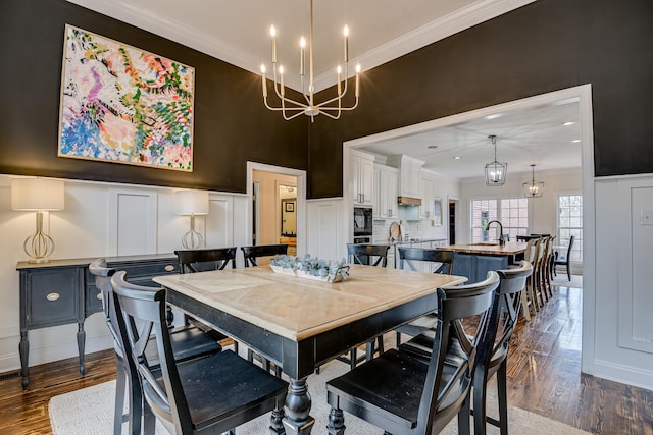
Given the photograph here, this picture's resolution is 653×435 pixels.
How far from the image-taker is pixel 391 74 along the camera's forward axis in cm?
386

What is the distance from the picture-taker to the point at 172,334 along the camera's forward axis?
1.87m

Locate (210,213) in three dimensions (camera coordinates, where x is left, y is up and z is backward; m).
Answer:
(1.40, 0.05, -3.80)

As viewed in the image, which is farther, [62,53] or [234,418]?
[62,53]

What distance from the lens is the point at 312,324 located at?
1086 millimetres

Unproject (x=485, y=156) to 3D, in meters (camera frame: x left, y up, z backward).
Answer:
(-3.43, 1.33, -6.80)

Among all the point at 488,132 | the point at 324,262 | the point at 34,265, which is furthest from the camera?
the point at 488,132

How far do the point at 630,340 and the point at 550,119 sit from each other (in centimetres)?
328

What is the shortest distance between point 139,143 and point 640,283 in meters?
4.55

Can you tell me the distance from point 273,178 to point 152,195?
3.11m

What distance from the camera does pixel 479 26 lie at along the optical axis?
3.12 metres

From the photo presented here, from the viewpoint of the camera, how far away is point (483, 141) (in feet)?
18.3

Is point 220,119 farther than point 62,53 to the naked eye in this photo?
Yes

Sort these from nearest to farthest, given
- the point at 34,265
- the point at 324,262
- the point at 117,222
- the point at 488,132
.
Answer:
the point at 324,262 → the point at 34,265 → the point at 117,222 → the point at 488,132

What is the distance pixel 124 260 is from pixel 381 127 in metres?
3.11

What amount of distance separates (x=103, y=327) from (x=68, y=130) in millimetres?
1859

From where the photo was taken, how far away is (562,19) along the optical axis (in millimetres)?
2662

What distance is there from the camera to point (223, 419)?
1.14 metres

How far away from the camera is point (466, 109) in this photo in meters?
3.18

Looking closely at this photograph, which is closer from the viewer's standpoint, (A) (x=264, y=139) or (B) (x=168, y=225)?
(B) (x=168, y=225)

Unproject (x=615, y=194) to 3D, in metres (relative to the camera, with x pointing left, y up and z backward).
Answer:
(-2.25, 0.18, -2.44)

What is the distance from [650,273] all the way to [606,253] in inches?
10.9

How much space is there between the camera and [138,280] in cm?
283
